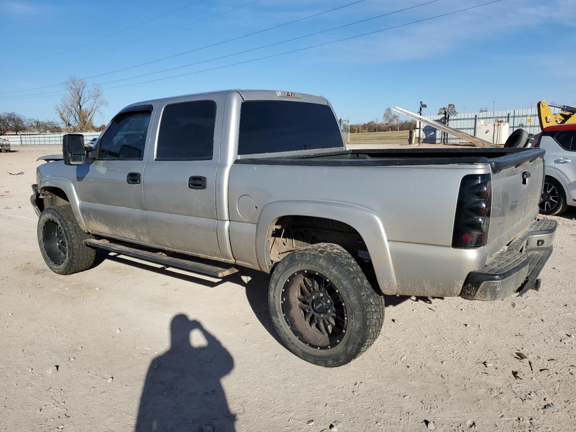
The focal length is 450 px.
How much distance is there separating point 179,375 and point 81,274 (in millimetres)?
3033

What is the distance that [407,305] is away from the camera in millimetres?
4496

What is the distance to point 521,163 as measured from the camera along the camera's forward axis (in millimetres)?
3371

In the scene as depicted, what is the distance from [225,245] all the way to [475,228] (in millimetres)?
2075

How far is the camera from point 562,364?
336 centimetres

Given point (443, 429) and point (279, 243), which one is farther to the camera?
point (279, 243)

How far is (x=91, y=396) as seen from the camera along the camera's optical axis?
3.14 metres

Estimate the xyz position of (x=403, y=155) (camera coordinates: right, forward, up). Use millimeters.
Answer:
(1272, 4926, 667)

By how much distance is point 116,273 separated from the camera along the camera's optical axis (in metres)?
5.75

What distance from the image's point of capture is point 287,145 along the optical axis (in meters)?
4.36

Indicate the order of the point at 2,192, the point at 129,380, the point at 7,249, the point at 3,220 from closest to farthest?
the point at 129,380, the point at 7,249, the point at 3,220, the point at 2,192

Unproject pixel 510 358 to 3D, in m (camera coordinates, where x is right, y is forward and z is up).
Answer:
(1.73, 3.48, -1.11)

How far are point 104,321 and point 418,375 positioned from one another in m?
2.93

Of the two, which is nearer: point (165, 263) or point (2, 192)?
point (165, 263)

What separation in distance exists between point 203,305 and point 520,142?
4409 mm

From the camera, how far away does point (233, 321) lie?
14.0 feet

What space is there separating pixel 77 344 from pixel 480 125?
2832cm

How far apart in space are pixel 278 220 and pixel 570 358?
8.17ft

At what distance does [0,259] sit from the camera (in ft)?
21.0

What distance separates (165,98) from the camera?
4527 mm

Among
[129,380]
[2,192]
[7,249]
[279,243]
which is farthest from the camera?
[2,192]

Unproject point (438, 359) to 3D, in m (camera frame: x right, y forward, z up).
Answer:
(1.19, 3.52, -1.13)

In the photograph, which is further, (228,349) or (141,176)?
(141,176)
